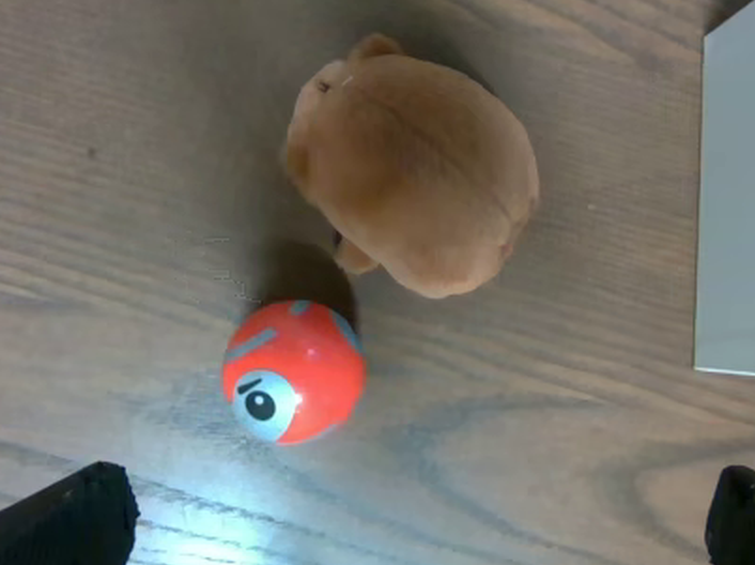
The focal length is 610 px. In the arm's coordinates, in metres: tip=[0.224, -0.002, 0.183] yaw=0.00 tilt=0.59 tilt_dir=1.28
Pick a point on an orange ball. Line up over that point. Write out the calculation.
Orange ball: pixel (292, 378)
Going straight down, the gripper lands at: (338, 408)
Gap right in the image ≈ -0.018 m
Gap up in the image ≈ 0.012 m
Image right, in the arm's axes = (cos(yaw), sin(yaw)) = (cos(0.00), sin(0.00)) = (1.000, 0.000)
Image up, in the arm's axes = (-sin(yaw), cos(yaw)) = (0.000, 1.000)
Move = gap right × image right + gap up × image up = -0.018 × (1.000, 0.000) + 0.012 × (0.000, 1.000) = (-0.018, 0.012) m
Target = tip + move = (0.224, -0.002) + (-0.018, 0.012) = (0.206, 0.010) m
Distance to move = √((-0.018)² + 0.012²) = 0.022 m
Lined up already (within 0.02 m)? 0.022 ≥ 0.02, so no
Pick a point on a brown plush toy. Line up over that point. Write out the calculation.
Brown plush toy: pixel (410, 151)
Going straight down, the gripper lands at: (338, 408)
Gap right in the image ≈ 0.022 m
Gap up in the image ≈ 0.095 m
Image right, in the arm's axes = (cos(yaw), sin(yaw)) = (cos(0.00), sin(0.00)) = (1.000, 0.000)
Image up, in the arm's axes = (-sin(yaw), cos(yaw)) = (0.000, 1.000)
Move = gap right × image right + gap up × image up = 0.022 × (1.000, 0.000) + 0.095 × (0.000, 1.000) = (0.022, 0.095) m
Target = tip + move = (0.224, -0.002) + (0.022, 0.095) = (0.246, 0.093) m
Distance to move = √(0.022² + 0.095²) = 0.098 m
Lined up already (within 0.02 m)? 0.098 ≥ 0.02, so no
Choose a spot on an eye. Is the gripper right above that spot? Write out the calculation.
Eye: pixel (263, 402)
Going straight down, the gripper lands at: (338, 408)
Gap right in the image ≈ -0.028 m
Gap up in the image ≈ 0.003 m
Image right, in the arm's axes = (cos(yaw), sin(yaw)) = (cos(0.00), sin(0.00)) = (1.000, 0.000)
Image up, in the arm's axes = (-sin(yaw), cos(yaw)) = (0.000, 1.000)
Move = gap right × image right + gap up × image up = -0.028 × (1.000, 0.000) + 0.003 × (0.000, 1.000) = (-0.028, 0.003) m
Target = tip + move = (0.224, -0.002) + (-0.028, 0.003) = (0.196, 0.001) m
Distance to move = √((-0.028)² + 0.003²) = 0.028 m
Lined up (within 0.02 m)? 0.028 ≥ 0.02, so no
